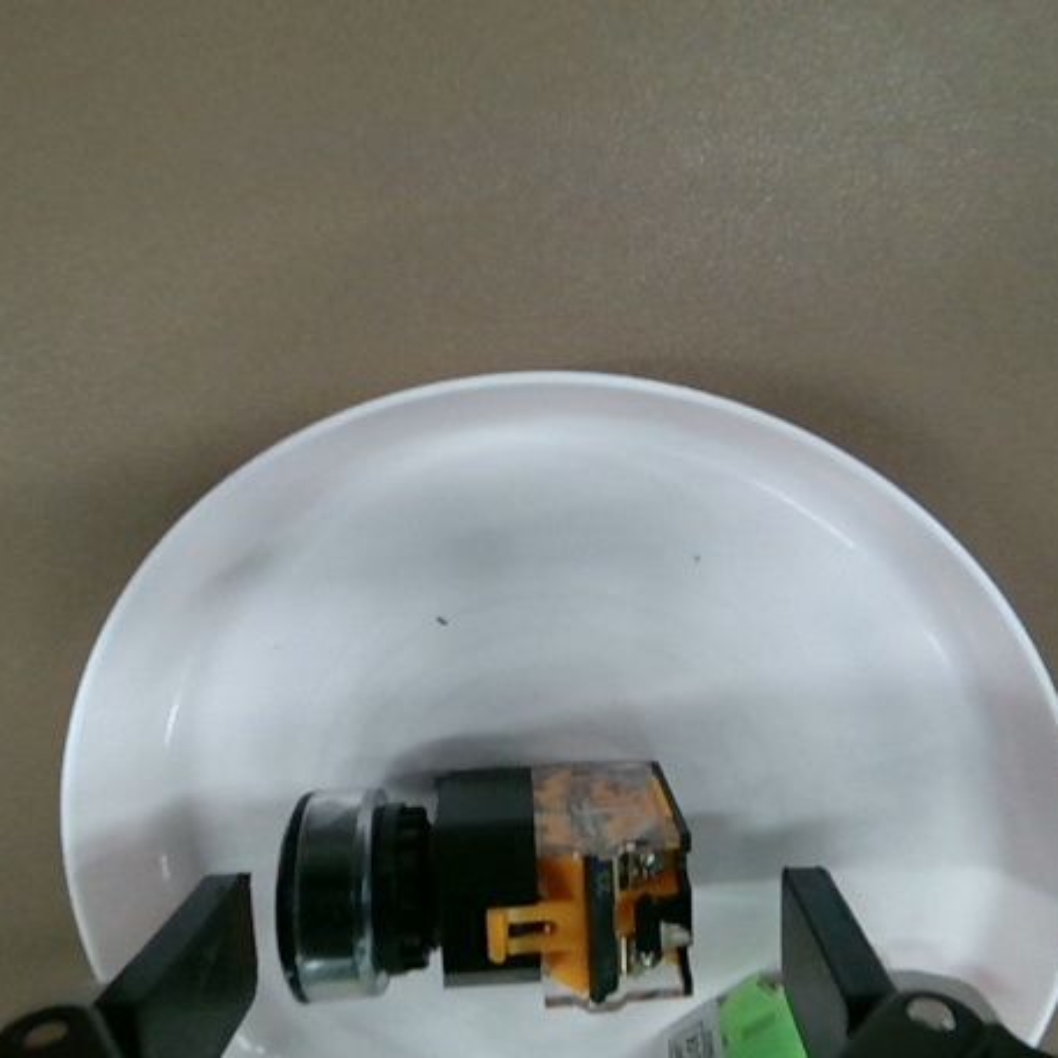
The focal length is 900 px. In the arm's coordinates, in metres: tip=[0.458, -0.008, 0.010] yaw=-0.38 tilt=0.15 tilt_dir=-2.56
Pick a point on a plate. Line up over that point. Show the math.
Plate: pixel (532, 567)
Going straight down, the gripper lands at: (516, 887)
Error right in the image ≈ 0.002 m
Error up in the image ≈ 0.057 m
Image right, in the arm's axes = (cos(yaw), sin(yaw)) = (cos(-0.38), sin(-0.38)) = (0.929, -0.371)
Image up, in the arm's axes = (-sin(yaw), cos(yaw)) = (0.371, 0.929)
Move = error right × image right + error up × image up = 0.002 × (0.929, -0.371) + 0.057 × (0.371, 0.929) = (0.023, 0.052) m
Goal = tip + move = (0.458, -0.008) + (0.023, 0.052) = (0.481, 0.044) m
Length of the move = √(0.023² + 0.052²) = 0.057 m
Lined up before moving (within 0.02 m)? 0.057 ≥ 0.02, so no
